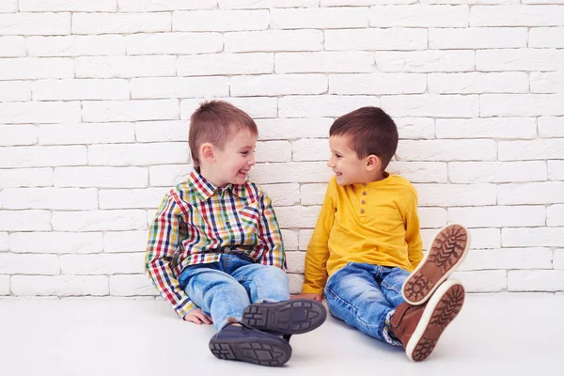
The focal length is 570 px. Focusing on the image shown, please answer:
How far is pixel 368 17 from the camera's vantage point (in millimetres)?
2283

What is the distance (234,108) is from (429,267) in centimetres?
96

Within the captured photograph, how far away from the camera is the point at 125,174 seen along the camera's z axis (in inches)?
92.4

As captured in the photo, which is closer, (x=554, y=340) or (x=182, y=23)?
(x=554, y=340)

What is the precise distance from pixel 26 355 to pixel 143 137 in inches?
37.7

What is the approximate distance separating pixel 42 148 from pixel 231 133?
0.81 meters

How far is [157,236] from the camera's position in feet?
7.13

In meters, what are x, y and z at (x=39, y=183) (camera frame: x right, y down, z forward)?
(-1.00, -0.02, 2.35)

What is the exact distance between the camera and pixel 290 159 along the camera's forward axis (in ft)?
7.70

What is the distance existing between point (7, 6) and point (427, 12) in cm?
168

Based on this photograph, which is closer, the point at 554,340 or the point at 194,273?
the point at 554,340

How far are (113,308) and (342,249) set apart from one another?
3.01ft

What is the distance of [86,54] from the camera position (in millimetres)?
2311

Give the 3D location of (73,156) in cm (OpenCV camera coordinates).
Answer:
(-85, -13, 234)

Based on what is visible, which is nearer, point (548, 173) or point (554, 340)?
point (554, 340)

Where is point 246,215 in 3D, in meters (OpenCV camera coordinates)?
(-0.14, 0.11, 2.23)

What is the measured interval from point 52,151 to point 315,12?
1207mm

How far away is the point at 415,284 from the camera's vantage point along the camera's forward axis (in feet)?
5.39

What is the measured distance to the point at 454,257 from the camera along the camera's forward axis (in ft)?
5.41

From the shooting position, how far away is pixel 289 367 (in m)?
1.62

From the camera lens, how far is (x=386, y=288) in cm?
205
